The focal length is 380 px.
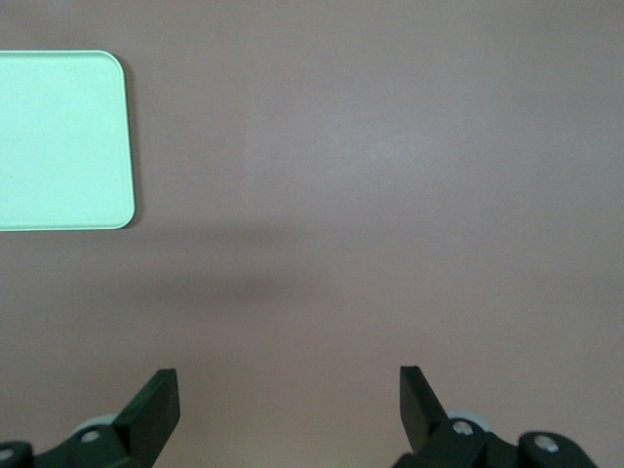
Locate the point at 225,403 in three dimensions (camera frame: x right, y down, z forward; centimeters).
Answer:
(-15.3, 28.9, 64.8)

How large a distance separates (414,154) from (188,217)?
370 mm

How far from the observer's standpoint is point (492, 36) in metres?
0.563

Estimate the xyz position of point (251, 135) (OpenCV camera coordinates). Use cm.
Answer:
(-9.8, -15.5, 58.1)

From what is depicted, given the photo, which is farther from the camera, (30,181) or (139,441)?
(30,181)

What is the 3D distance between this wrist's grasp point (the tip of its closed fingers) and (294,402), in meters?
0.536

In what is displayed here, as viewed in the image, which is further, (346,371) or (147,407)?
(346,371)

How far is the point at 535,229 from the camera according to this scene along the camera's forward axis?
0.607 metres

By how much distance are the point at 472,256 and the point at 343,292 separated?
0.715ft

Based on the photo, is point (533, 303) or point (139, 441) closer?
point (139, 441)

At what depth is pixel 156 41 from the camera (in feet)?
1.833

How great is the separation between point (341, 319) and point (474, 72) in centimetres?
43.9

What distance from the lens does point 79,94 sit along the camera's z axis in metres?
0.566

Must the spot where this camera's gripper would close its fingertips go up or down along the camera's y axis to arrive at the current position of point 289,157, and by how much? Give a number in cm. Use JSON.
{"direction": "up", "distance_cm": 18.1}

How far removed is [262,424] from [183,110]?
0.538 meters

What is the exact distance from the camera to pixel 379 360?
0.638 m

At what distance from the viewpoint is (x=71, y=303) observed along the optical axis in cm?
61.8

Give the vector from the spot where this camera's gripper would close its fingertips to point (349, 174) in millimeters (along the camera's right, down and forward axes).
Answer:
(66, -156, 428)

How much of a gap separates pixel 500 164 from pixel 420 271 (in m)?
0.210

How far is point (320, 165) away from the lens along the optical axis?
58.9 cm

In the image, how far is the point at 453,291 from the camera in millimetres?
622

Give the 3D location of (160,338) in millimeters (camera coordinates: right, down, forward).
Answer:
(-258, 173, 629)

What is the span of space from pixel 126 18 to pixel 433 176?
20.52 inches

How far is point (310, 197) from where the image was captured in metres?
0.597

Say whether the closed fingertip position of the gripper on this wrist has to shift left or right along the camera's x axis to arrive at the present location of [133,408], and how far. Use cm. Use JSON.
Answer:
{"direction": "left", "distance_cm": 4.7}
